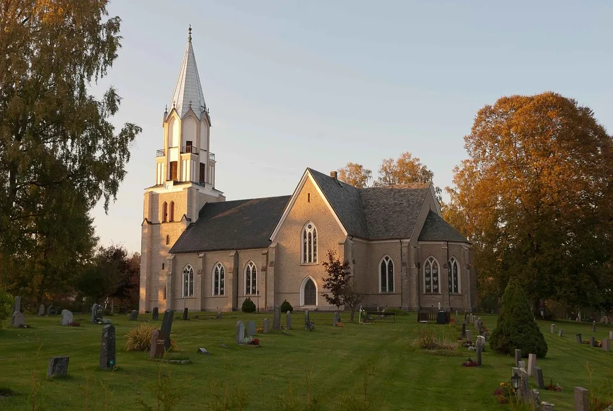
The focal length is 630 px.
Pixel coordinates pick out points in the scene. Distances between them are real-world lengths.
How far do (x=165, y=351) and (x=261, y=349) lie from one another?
491 cm

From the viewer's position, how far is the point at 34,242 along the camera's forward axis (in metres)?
29.1

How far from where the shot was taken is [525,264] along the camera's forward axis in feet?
148

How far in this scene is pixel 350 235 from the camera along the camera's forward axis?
49344 mm

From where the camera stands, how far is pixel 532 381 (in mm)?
17000

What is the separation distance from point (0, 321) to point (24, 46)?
11915mm

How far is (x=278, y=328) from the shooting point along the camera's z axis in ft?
96.2

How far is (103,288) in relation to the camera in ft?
196

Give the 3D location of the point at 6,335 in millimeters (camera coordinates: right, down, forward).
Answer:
(-11661, 5042, 24359)

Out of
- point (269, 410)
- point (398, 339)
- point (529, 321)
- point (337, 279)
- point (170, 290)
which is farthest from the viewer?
point (170, 290)

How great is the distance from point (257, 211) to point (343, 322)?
22455mm

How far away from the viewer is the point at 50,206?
27.4 metres

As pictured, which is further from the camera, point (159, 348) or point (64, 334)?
point (64, 334)

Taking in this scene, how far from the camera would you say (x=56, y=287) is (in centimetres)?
5488

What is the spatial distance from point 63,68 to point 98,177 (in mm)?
5079

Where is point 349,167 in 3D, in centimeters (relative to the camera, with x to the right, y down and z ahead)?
(522, -464, 7581)

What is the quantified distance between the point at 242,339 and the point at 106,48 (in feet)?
52.8

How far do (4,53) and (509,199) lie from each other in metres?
35.3

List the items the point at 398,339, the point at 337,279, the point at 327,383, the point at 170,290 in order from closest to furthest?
the point at 327,383 < the point at 398,339 < the point at 337,279 < the point at 170,290

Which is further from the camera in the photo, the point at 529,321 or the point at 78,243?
the point at 78,243

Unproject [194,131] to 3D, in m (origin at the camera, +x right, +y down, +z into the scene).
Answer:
(-11.11, -7.34, 62.06)

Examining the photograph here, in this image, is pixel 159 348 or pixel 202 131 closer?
pixel 159 348

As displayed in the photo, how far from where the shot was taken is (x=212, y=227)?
193ft
